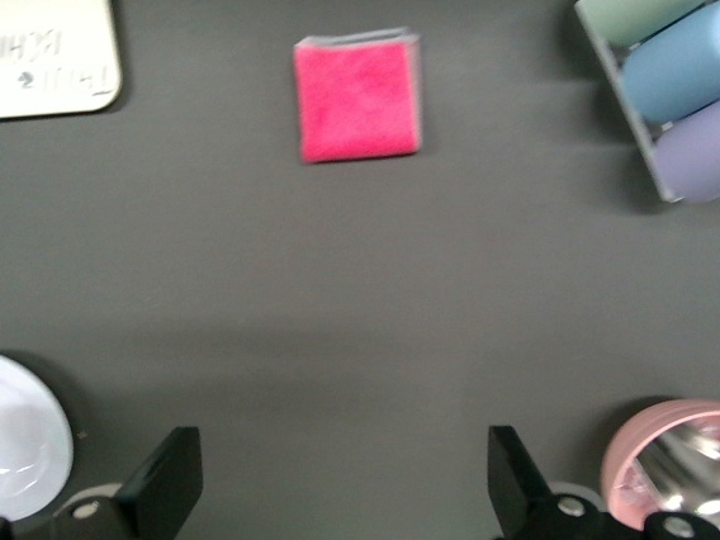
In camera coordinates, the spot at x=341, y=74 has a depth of 0.49 meters.
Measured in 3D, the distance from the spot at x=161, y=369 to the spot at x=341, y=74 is 0.39 meters.
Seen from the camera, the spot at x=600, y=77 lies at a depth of 0.49 meters.
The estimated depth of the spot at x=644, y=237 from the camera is 0.51 meters.
